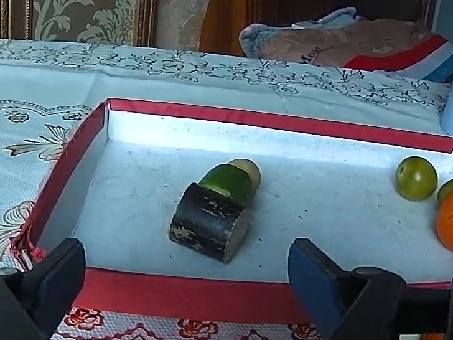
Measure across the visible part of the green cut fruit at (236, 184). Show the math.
True size ~ 2.9 cm
Edge pixels: (209, 171), (253, 193)
Size in the image = sqrt((253 - 209)**2 + (193 - 171)**2) = 49 px
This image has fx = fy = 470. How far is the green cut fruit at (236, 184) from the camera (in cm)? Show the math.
Distance from the camera = focal length * true size / size in the image = 470 * 2.9 / 49 = 27.8 cm
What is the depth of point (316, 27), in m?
1.420
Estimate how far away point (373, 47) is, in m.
1.363
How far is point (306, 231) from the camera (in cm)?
28.0
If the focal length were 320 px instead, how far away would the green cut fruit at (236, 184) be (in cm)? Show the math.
Distance from the camera = focal length * true size / size in the image = 320 * 2.9 / 49 = 18.9 cm
